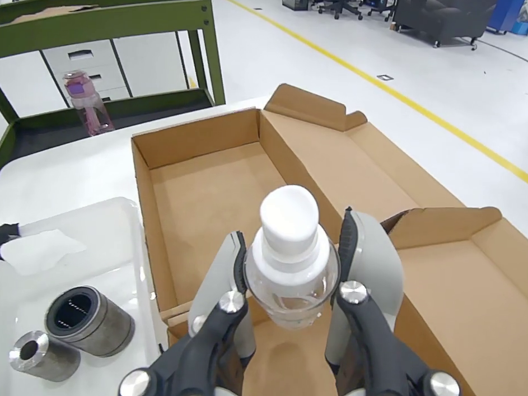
How long is the dark linear bearing at pixel (90, 321) in actual size, in inches? 3.2 inches
How wide do my fingers need to spread to hold the dark linear bearing at pixel (90, 321), in inches? 2.2 inches
Please tell me whether the white cap at pixel (289, 261) or the short metal sleeve at pixel (45, 355) is farther from the camera. the short metal sleeve
What depth would a depth sensor at the camera report for the dark linear bearing at pixel (90, 321), in inches? 9.2 inches
